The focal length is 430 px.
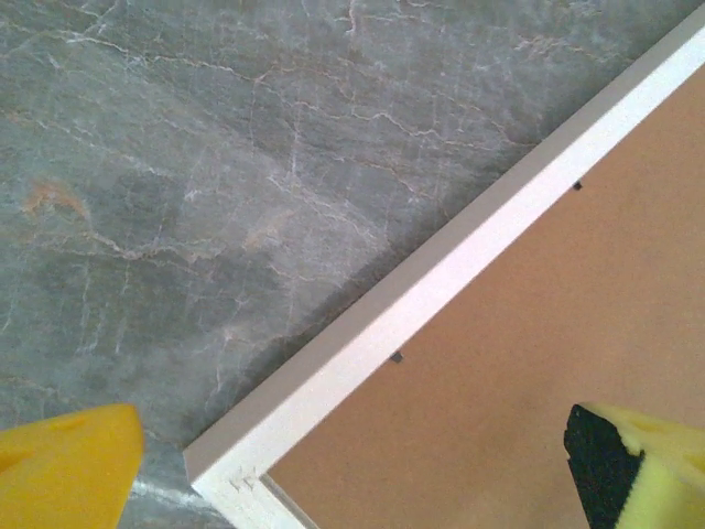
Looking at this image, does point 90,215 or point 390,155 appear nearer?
point 90,215

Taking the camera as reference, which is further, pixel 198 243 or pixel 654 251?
pixel 654 251

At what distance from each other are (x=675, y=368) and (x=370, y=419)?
238 mm

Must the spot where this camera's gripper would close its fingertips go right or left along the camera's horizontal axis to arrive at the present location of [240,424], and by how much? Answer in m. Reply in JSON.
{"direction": "left", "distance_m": 0.043}

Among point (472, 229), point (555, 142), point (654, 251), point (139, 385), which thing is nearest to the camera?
point (139, 385)

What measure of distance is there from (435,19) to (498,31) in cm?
3.9

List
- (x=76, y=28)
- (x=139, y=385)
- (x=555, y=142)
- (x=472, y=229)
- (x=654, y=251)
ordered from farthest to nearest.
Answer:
(x=654, y=251), (x=555, y=142), (x=472, y=229), (x=139, y=385), (x=76, y=28)

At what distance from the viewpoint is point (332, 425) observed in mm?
189

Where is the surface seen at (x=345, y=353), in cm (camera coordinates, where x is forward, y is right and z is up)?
(17.6, -0.1, -3.5)

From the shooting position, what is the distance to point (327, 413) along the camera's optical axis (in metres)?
0.175

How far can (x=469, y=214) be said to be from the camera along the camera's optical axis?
8.30 inches

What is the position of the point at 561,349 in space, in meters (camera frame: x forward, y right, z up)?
(0.236, 0.117, -0.046)

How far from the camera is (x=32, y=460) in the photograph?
0.068 meters

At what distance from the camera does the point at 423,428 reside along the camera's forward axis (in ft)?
0.673

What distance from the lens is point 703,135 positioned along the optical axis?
0.274 metres

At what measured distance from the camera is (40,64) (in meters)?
0.141

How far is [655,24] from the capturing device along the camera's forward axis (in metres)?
0.267

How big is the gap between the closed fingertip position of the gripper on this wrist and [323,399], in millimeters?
83

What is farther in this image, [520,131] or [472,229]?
[520,131]

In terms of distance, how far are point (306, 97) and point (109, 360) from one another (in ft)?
0.426

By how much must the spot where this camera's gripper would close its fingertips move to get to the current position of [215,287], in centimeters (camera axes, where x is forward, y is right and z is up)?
(8.1, -5.4, 2.6)

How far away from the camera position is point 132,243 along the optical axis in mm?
160

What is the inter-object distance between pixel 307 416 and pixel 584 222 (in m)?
0.181

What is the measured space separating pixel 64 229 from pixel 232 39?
0.094 meters

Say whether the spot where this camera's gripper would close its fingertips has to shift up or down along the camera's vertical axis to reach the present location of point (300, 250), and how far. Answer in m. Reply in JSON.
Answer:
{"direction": "up", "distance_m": 0.041}

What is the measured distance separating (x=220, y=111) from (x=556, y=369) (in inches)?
8.34

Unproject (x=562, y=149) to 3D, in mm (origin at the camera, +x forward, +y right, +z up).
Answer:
(215, 108, 58)
